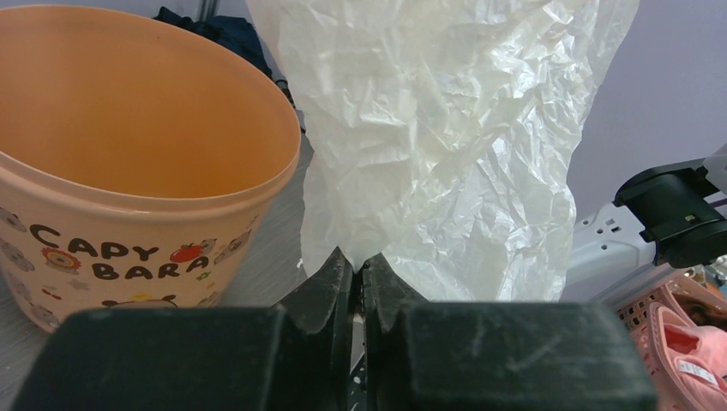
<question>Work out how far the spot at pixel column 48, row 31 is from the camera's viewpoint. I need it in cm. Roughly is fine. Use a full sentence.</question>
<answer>The estimated depth of the spot at pixel column 48, row 31 from the camera is 30 cm.</answer>
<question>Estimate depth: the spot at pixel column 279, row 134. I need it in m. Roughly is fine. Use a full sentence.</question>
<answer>The camera is separated from the spot at pixel column 279, row 134 by 0.36 m.</answer>
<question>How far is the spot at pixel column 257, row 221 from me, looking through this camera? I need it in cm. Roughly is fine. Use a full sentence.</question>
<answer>The spot at pixel column 257, row 221 appears at a camera distance of 32 cm.</answer>
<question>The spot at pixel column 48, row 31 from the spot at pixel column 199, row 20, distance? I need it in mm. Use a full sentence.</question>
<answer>In the real scene, the spot at pixel column 48, row 31 and the spot at pixel column 199, row 20 are separated by 608 mm, point to point.</answer>
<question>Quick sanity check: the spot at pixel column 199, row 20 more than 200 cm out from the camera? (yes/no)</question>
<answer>No.</answer>
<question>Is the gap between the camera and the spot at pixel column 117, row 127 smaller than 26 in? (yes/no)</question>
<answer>Yes.</answer>
